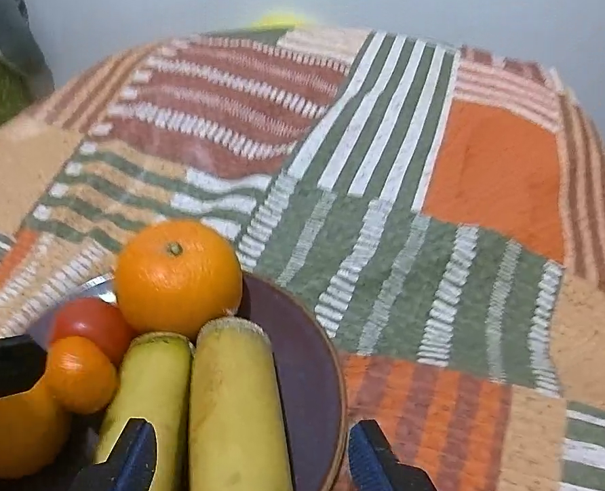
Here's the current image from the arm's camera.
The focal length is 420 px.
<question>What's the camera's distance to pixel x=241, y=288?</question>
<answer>20.7 cm</answer>
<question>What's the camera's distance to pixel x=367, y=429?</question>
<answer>10.4 cm</answer>
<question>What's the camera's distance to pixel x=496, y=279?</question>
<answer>25.5 cm</answer>
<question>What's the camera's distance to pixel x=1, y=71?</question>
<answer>110.8 cm</answer>
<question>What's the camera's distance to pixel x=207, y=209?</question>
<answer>29.8 cm</answer>
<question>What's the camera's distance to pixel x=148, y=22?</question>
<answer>110.1 cm</answer>
